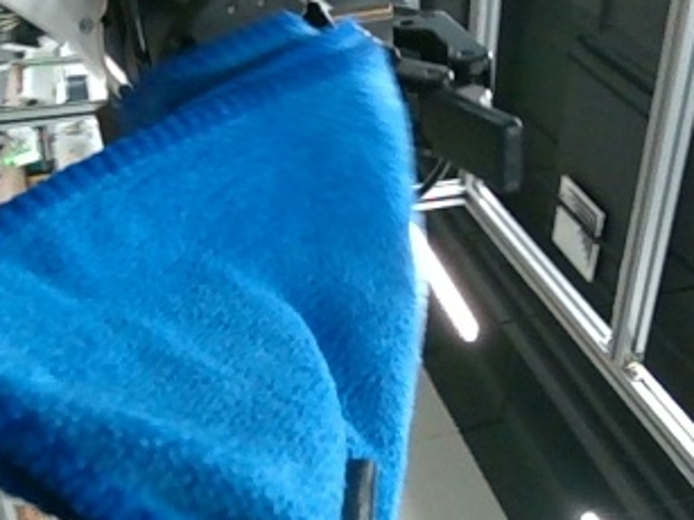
Question: What's the camera-distance offset of the point at (x=270, y=66) beyond the point at (x=249, y=274)? Answer in m. Digits only.
Answer: 0.043

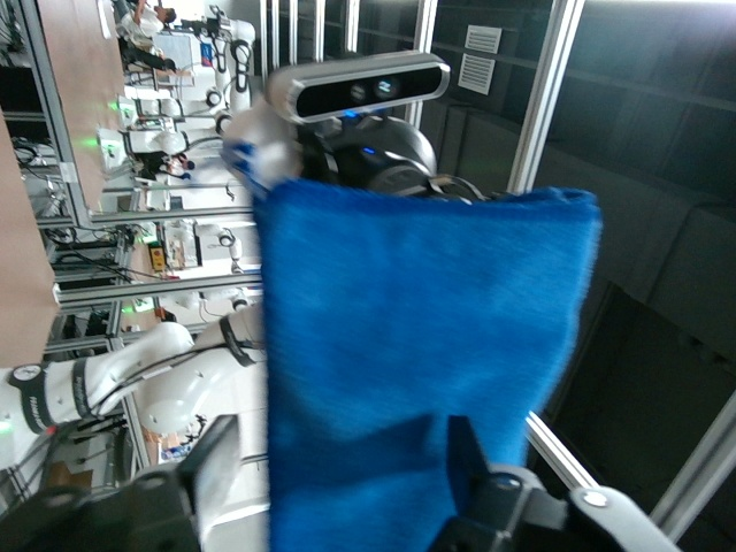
Question: What's the camera-distance offset of the point at (x=550, y=225) beyond the point at (x=110, y=530)? Answer in m. Digits only.
Answer: 0.042

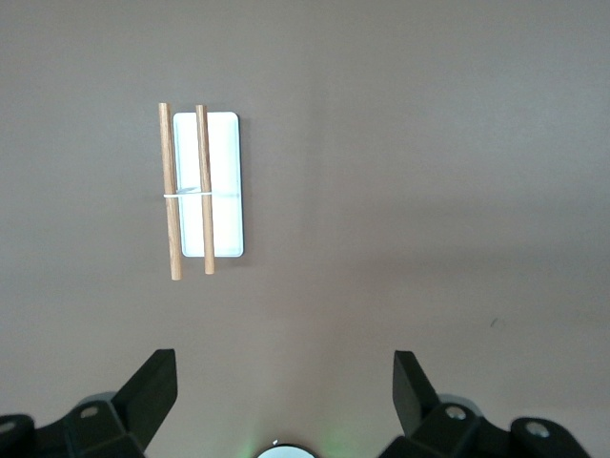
Question: What's the camera-distance offset of the point at (x=478, y=181) beyond the point at (x=151, y=367)? Answer in m. Digits only.
Answer: 0.484

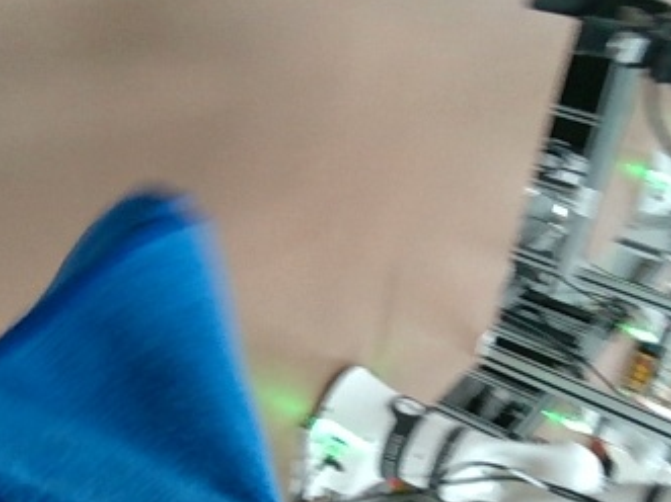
Question: What's the camera-distance offset of the point at (x=361, y=258) beyond the point at (x=96, y=96)? Answer in m. Digits only.
Answer: 0.480

